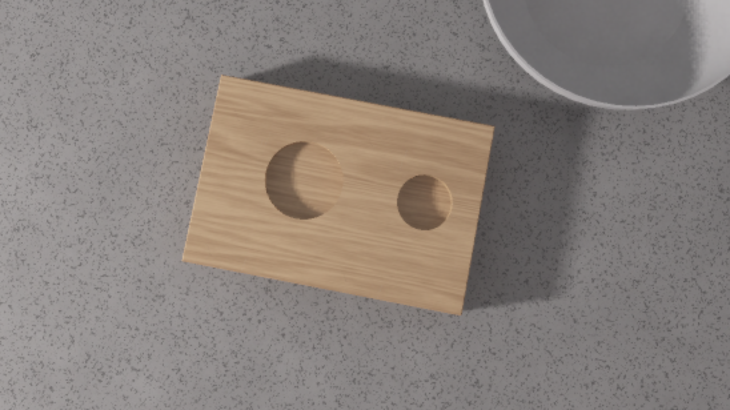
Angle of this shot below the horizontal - 88°
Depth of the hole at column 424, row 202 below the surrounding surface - 1 cm
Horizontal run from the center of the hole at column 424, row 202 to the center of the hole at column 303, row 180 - 6 cm
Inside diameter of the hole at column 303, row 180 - 4 cm
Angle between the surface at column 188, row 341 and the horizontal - 0°
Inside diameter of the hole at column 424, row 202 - 3 cm
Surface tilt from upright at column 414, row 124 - 90°
